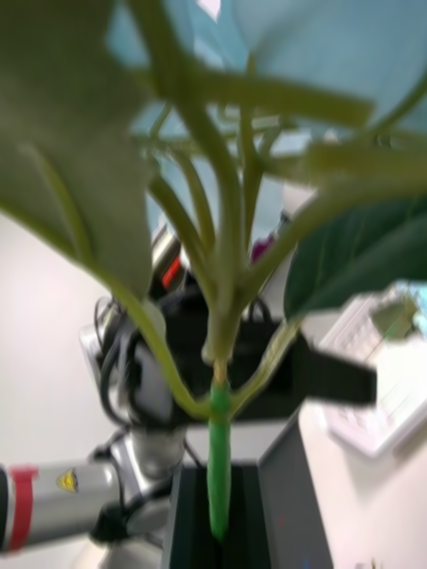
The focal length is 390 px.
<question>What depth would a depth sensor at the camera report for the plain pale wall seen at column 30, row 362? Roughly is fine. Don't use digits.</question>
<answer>two hundred fifty-three centimetres</answer>
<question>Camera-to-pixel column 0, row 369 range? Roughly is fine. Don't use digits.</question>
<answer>two hundred fifty-two centimetres</answer>
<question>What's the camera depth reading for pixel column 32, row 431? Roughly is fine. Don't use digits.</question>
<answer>two hundred fifty-seven centimetres</answer>
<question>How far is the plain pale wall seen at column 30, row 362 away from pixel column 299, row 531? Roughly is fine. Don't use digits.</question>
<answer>one hundred ninety-one centimetres</answer>
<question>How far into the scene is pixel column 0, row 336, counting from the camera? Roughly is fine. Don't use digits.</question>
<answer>two hundred fifty-one centimetres</answer>
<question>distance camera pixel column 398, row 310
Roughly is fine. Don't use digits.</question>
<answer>seventy-four centimetres</answer>
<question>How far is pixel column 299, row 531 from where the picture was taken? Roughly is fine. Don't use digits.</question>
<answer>one hundred ninety-nine centimetres</answer>
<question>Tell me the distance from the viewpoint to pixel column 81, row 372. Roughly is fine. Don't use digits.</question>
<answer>two hundred fifty-three centimetres</answer>
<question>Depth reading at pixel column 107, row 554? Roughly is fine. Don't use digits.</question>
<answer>two hundred thirty-seven centimetres</answer>
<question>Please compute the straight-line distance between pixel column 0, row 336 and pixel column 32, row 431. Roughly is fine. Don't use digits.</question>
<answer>sixty-eight centimetres</answer>
